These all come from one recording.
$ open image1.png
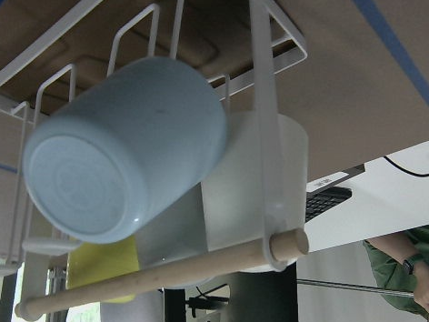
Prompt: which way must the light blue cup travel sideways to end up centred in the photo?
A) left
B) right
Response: B)

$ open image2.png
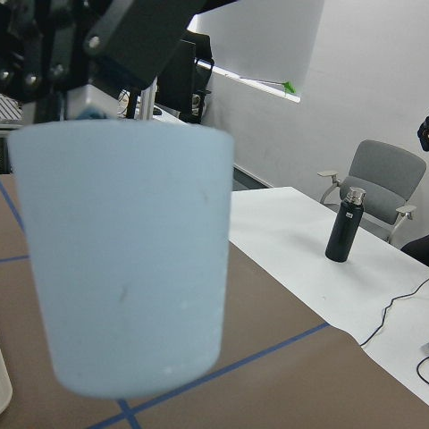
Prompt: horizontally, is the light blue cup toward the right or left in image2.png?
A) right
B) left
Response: B)

